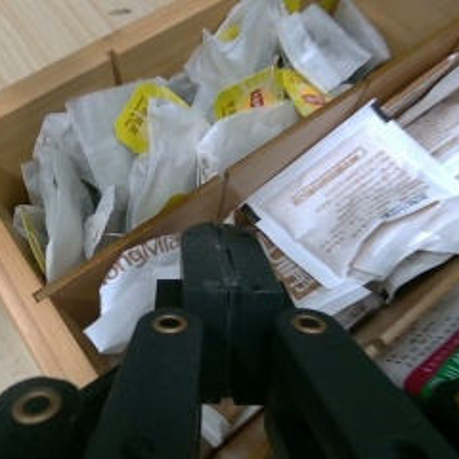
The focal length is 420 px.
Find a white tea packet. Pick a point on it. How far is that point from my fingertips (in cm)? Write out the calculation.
Where the fingertips would meet: at (212, 253), depth ≈ 11.2 cm
White tea packet: at (366, 176), depth ≈ 16.0 cm
Forward = object depth - fingertip depth = 16.0 - 11.2 = 4.8 cm
Right of the fingertips ≈ 6.3 cm
Down from the fingertips ≈ -2.7 cm
Distance = √(forward² + right² + down²) = √(4.8² + 6.3² + (-2.7)²) = 8.4 cm
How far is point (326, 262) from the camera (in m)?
0.148
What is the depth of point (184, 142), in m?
0.159
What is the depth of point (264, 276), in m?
0.085
